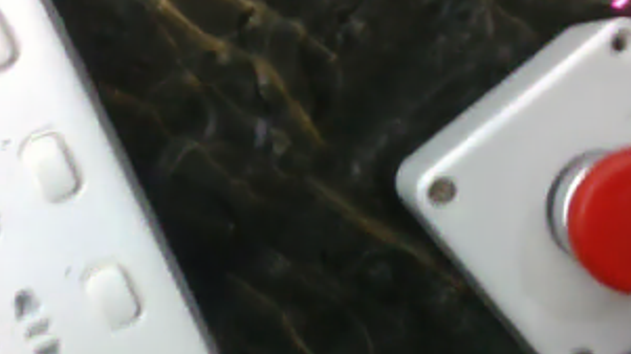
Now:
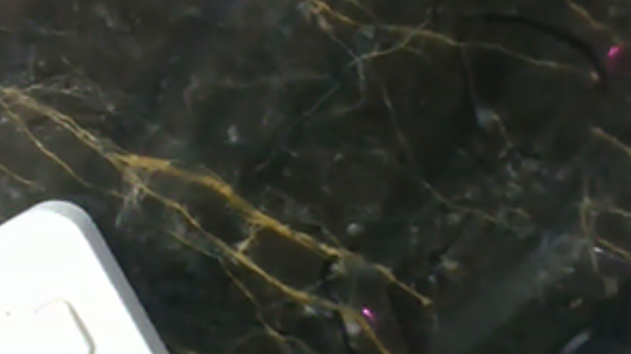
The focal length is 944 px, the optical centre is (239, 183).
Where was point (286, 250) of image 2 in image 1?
[207, 0]
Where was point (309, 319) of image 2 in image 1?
[225, 67]
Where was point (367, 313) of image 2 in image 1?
[278, 65]
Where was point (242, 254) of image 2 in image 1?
[166, 1]
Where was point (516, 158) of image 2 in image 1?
out of view
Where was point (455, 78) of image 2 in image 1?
out of view
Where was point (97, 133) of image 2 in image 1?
out of view
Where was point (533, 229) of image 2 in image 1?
out of view
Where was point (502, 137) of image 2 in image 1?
out of view
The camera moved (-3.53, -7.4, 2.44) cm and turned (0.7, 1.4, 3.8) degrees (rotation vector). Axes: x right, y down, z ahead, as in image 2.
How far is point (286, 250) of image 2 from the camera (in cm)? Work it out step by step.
Same point in image 1: (207, 0)
Lens distortion: small
With the camera's turn undone = (207, 0) rotated by (-0.7, -1.4, -3.8) degrees = (172, 15)
Shift in y = 15 − 250 = -235 px
Pixels from centre = 15 − 183 = -168 px
Depth = (focal length × move down − pixels from centre × move ahead) / shift = (944 × (-7.4) − (-168) × 2.44) / (-235) = (-6985.6 − (-409.92)) / (-235) = -6575.68 / (-235) = 28.0 cm
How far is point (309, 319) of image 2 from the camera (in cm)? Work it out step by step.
Same point in image 1: (225, 67)
Lens distortion: small
With the camera's turn undone = (225, 67) rotated by (-0.7, -1.4, -3.8) degrees = (195, 81)
Shift in y = 81 − 319 = -238 px
Pixels from centre = 81 − 183 = -102 px
Depth = (focal length × move down − pixels from centre × move ahead) / shift = (944 × (-7.4) − (-102) × 2.44) / (-238) = (-6985.6 − (-248.88)) / (-238) = -6736.72 / (-238) = 28.3 cm
